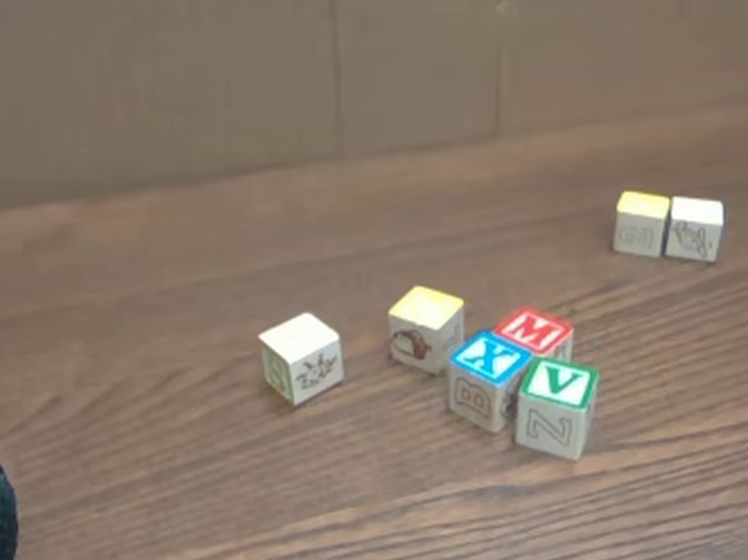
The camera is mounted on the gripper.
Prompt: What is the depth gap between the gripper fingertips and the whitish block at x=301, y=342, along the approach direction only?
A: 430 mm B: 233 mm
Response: B

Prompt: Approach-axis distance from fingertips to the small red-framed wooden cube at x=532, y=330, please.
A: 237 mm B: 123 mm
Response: A

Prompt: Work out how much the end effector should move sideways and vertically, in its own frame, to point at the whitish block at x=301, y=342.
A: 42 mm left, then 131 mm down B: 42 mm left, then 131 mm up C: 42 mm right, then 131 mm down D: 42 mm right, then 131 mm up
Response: A

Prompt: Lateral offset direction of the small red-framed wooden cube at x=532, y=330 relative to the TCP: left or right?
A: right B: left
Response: A

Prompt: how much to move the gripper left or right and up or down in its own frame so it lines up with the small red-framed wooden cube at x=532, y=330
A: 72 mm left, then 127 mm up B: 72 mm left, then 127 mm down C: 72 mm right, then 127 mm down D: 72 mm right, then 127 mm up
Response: C

